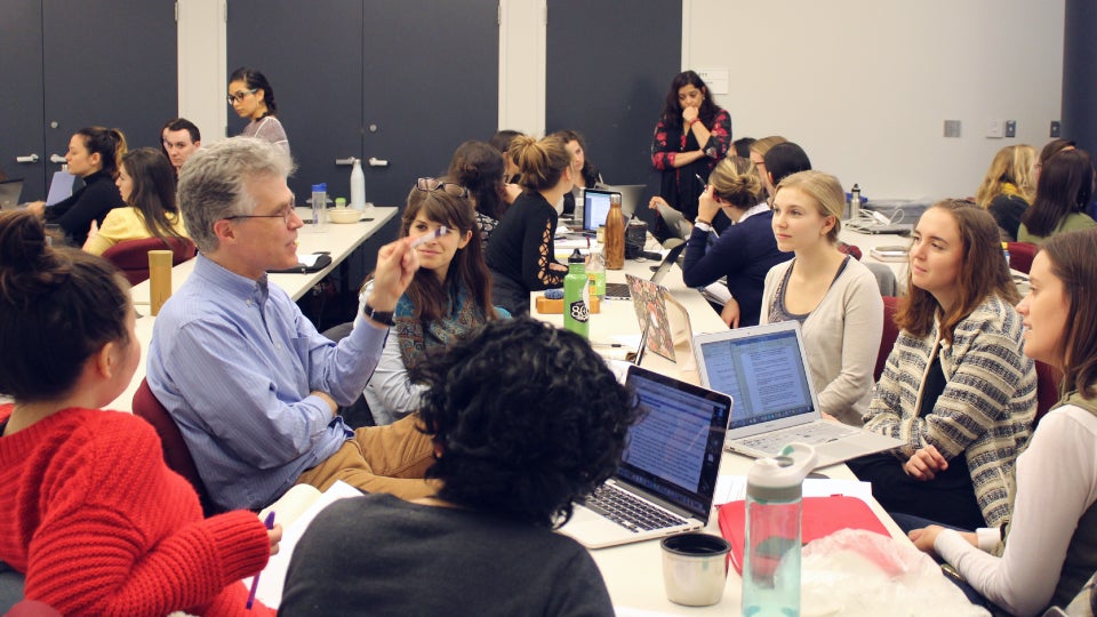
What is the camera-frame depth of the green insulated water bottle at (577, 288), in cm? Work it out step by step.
Opposite edges: (576, 249), (576, 333)
Physical size across the line of sight ≈ 26.6 cm
Apparent size = 333 - 249 = 84 px
Focal length ≈ 1080 px
Distance = focal length × physical size / apparent size = 1080 × 26.6 / 84 = 342.0 cm
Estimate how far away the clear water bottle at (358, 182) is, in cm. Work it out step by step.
Opposite edges: (358, 158), (357, 210)
Physical size across the line of sight ≈ 36.0 cm
Apparent size = √((358 - 357)² + (210 - 158)²) = 52 px
Distance = focal length × physical size / apparent size = 1080 × 36.0 / 52 = 747.7 cm
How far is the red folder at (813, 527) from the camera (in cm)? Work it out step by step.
Opposite edges: (726, 540), (867, 504)
Physical size across the line of sight ≈ 27.6 cm
Apparent size = √((867 - 726)² + (540 - 504)²) = 146 px
Distance = focal length × physical size / apparent size = 1080 × 27.6 / 146 = 204.2 cm
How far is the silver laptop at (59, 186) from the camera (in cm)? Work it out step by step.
Opposite edges: (62, 170), (54, 205)
Physical size across the line of sight ≈ 22.6 cm
Apparent size = √((62 - 54)² + (205 - 170)²) = 36 px
Distance = focal length × physical size / apparent size = 1080 × 22.6 / 36 = 678.0 cm
